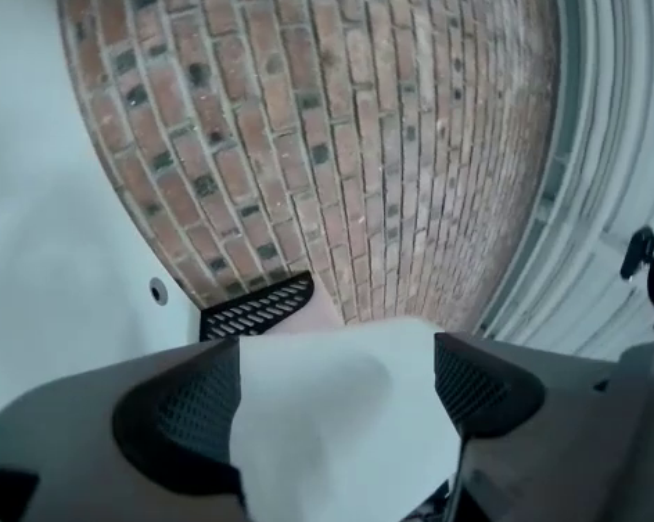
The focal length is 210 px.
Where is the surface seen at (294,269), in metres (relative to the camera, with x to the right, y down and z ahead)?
(-0.085, 0.022, 0.540)

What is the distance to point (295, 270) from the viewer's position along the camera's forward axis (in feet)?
1.787

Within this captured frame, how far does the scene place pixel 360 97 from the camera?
335mm

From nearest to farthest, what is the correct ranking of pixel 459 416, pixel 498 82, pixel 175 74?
pixel 459 416 → pixel 175 74 → pixel 498 82

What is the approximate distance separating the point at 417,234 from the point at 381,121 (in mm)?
389

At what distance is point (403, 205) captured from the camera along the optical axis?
548 millimetres

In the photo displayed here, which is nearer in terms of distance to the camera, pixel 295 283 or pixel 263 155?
pixel 263 155

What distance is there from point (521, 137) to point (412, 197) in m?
0.652

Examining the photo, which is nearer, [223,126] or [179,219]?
[223,126]

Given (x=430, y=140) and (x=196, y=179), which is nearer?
(x=196, y=179)

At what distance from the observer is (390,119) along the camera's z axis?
0.383 m

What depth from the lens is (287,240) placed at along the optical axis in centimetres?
48.0

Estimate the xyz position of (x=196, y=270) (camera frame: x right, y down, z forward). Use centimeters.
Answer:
(-29.8, 2.7, 43.9)

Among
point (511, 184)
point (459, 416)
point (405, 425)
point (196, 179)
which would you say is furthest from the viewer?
point (511, 184)

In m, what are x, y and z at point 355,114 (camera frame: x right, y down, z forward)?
(0.055, -0.294, 0.354)

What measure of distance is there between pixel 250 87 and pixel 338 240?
0.389 metres

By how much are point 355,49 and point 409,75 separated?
0.142 m

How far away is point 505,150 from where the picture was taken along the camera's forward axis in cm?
57.3

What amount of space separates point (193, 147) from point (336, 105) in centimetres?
27.3

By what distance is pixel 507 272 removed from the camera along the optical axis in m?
1.392

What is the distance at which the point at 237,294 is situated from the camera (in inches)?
20.51

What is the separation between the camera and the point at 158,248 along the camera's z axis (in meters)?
0.375

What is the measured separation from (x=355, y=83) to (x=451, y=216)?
556 mm
